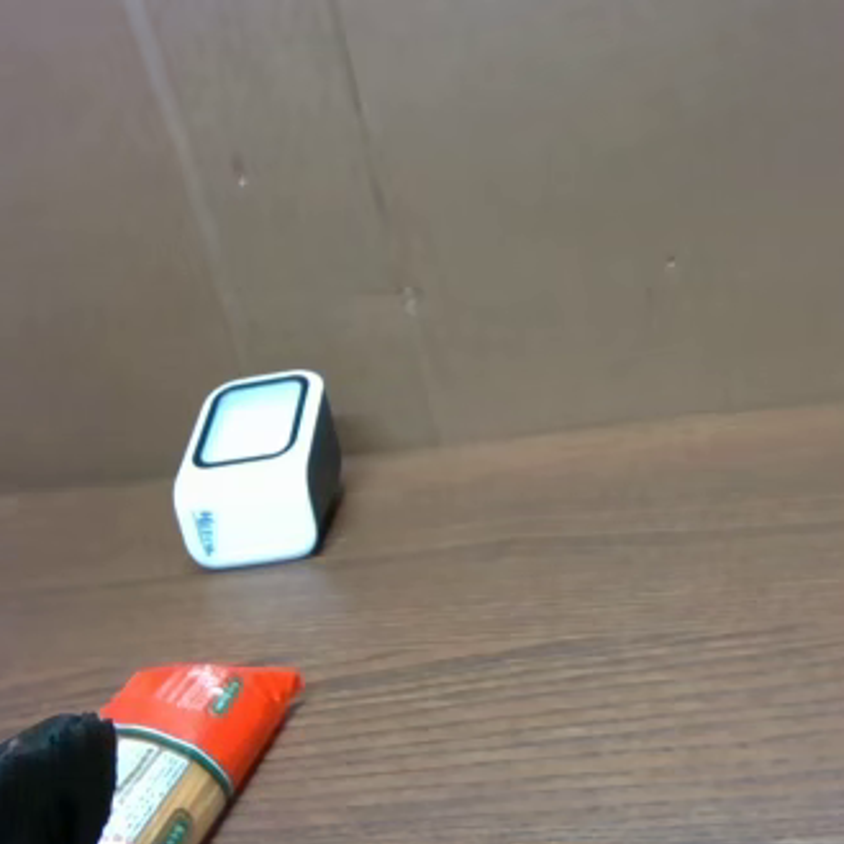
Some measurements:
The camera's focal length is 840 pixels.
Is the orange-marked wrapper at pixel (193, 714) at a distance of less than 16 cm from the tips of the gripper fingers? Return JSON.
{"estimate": false}
